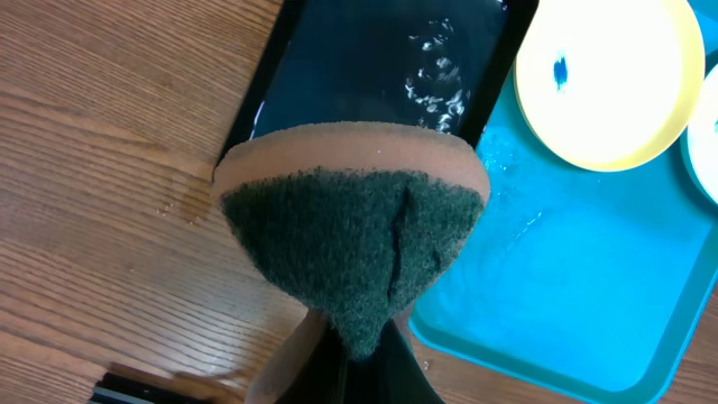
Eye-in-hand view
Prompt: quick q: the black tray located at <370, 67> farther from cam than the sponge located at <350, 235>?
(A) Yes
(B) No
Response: A

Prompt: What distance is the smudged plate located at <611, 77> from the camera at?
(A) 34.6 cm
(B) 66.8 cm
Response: A

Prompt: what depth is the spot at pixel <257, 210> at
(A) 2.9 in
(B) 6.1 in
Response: A

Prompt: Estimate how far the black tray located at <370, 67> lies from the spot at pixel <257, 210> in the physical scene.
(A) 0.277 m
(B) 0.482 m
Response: A

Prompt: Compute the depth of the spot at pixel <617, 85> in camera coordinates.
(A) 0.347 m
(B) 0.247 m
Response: A

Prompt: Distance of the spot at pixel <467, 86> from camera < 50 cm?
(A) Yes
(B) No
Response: A

